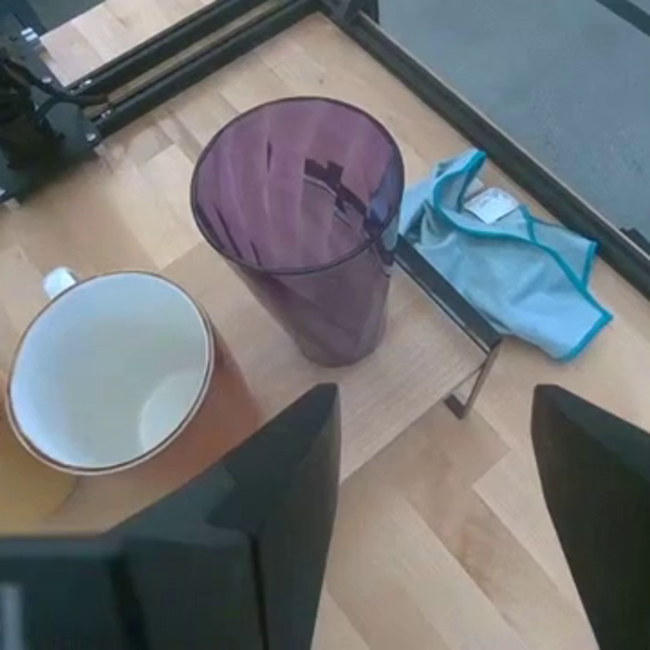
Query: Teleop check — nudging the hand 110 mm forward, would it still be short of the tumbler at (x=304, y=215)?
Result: yep
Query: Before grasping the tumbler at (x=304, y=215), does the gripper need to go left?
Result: yep
